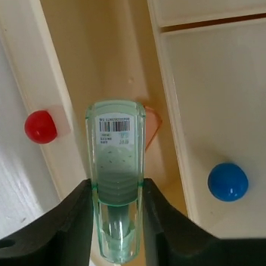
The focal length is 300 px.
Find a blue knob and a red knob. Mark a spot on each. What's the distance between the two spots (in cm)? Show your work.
Blue knob: pixel (227, 182), depth ≈ 14.2 cm
Red knob: pixel (42, 127), depth ≈ 16.2 cm
Difference across the image ≈ 9.8 cm
Depth difference = 16.2 - 14.2 = 2.0 cm
Distance = √(difference across the image² + depth difference²) = √(9.8² + 2.0²) = 10.0 cm
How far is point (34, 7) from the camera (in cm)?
12.1
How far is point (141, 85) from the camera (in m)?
0.24
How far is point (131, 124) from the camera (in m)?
0.13
